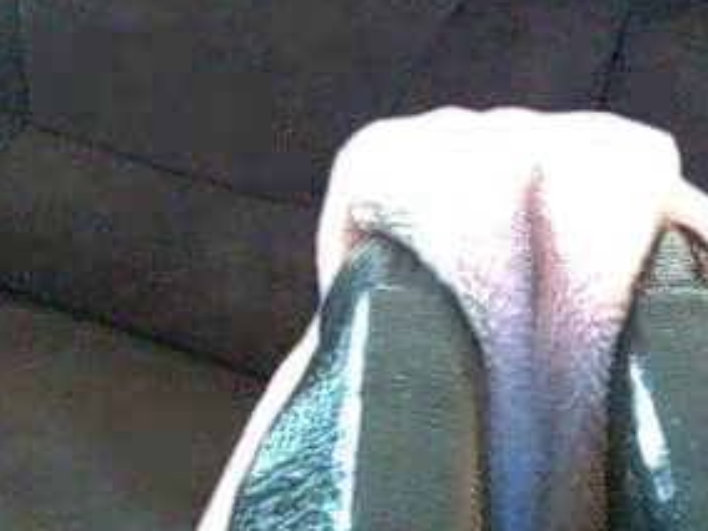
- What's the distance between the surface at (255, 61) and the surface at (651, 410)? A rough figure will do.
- 613mm.
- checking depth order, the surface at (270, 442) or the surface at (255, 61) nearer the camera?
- The surface at (270, 442).
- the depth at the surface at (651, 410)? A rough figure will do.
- 62mm.
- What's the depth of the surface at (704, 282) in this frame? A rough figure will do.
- 73mm.
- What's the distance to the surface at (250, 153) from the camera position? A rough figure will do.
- 663mm.
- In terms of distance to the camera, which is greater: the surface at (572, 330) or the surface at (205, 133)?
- The surface at (205, 133).
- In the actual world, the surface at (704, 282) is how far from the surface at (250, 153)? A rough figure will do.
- 601mm.
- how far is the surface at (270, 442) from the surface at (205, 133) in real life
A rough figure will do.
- 618mm.
